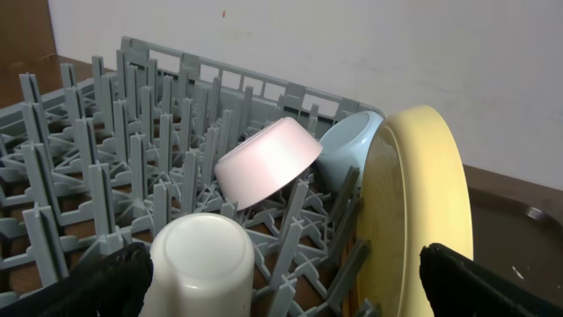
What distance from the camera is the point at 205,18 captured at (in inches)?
21.25

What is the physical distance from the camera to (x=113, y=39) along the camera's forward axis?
577 millimetres

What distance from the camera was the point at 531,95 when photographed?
0.540m

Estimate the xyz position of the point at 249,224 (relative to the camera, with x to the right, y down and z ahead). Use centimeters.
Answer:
(-3.7, 7.0, 30.6)

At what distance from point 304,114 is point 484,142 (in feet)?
1.299

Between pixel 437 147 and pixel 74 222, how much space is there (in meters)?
0.308

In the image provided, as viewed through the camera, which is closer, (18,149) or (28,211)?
(28,211)

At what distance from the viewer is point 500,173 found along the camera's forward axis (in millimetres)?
623

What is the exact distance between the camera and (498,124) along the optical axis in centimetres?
57.2

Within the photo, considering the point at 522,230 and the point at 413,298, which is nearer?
the point at 413,298

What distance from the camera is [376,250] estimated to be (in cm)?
19.2

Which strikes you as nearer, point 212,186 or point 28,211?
point 28,211

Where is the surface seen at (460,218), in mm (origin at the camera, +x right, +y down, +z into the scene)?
(78, 26, 126)

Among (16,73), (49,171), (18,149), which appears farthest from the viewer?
(16,73)

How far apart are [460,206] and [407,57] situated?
1.581ft

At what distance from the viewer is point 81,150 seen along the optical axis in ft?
0.905

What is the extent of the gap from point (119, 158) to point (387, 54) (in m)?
0.479

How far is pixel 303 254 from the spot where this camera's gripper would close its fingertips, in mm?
197

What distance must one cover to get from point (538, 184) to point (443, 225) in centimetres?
69.7

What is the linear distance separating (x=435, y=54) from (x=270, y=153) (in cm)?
44.1

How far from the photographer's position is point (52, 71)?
0.539 m

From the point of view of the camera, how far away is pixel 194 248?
0.152 metres

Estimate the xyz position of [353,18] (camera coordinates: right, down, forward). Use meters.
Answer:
(0.125, -0.254, 0.512)

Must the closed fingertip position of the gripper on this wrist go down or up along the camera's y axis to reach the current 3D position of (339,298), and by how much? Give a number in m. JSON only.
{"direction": "down", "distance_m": 0.085}

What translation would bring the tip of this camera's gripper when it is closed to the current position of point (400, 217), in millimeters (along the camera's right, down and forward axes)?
(60, -4, 49)

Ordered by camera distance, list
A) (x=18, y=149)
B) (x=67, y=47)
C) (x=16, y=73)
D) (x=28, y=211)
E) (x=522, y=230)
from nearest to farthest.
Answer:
(x=28, y=211)
(x=18, y=149)
(x=522, y=230)
(x=16, y=73)
(x=67, y=47)

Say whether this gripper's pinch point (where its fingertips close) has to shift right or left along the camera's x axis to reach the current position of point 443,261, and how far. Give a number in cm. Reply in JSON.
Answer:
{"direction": "right", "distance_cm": 4.6}
